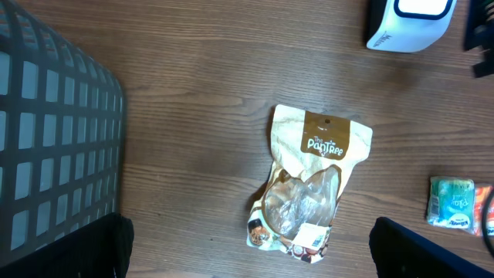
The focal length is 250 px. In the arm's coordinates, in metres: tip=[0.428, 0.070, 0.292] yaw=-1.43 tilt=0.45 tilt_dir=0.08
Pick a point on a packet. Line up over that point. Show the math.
Packet: at (319, 142)
Going straight down, the gripper lands at: (242, 159)
Offset right in the picture ≈ 0.108 m
Offset up in the picture ≈ 0.029 m
Picture right, in the arm's axes = (cos(yaw), sin(yaw)) = (cos(-1.43), sin(-1.43)) = (0.140, -0.990)
Picture up, in the arm's axes = (-sin(yaw), cos(yaw)) = (0.990, 0.140)
Move = offset right · picture right + offset up · picture up = 0.108 · (0.140, -0.990) + 0.029 · (0.990, 0.140) = (0.044, -0.103) m
Goal = tip + move = (0.428, 0.070) + (0.044, -0.103) = (0.472, -0.033) m
Length of the move = √(0.044² + (-0.103)²) = 0.112 m
Already lined up (within 0.02 m)? 0.112 ≥ 0.02, so no
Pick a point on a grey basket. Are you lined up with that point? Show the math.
Grey basket: at (62, 100)
Going straight down, the gripper lands at: (242, 159)
Offset right in the picture ≈ -0.161 m
Offset up in the picture ≈ 0.066 m
Picture right, in the arm's axes = (cos(yaw), sin(yaw)) = (cos(-1.43), sin(-1.43)) = (0.140, -0.990)
Picture up, in the arm's axes = (-sin(yaw), cos(yaw)) = (0.990, 0.140)
Move = offset right · picture right + offset up · picture up = -0.161 · (0.140, -0.990) + 0.066 · (0.990, 0.140) = (0.043, 0.169) m
Goal = tip + move = (0.428, 0.070) + (0.043, 0.169) = (0.471, 0.239) m
Length of the move = √(0.043² + 0.169²) = 0.174 m
Lined up (within 0.02 m)? 0.174 ≥ 0.02, so no
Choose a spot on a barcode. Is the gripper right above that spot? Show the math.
Barcode: at (434, 200)
Going straight down, the gripper lands at: (242, 159)
Offset right in the picture ≈ 0.297 m
Offset up in the picture ≈ -0.059 m
Picture right, in the arm's axes = (cos(yaw), sin(yaw)) = (cos(-1.43), sin(-1.43)) = (0.140, -0.990)
Picture up, in the arm's axes = (-sin(yaw), cos(yaw)) = (0.990, 0.140)
Move = offset right · picture right + offset up · picture up = 0.297 · (0.140, -0.990) + (-0.059) · (0.990, 0.140) = (-0.017, -0.302) m
Goal = tip + move = (0.428, 0.070) + (-0.017, -0.302) = (0.411, -0.232) m
Length of the move = √((-0.017)² + (-0.302)²) = 0.302 m
Lined up (within 0.02 m)? 0.302 ≥ 0.02, so no
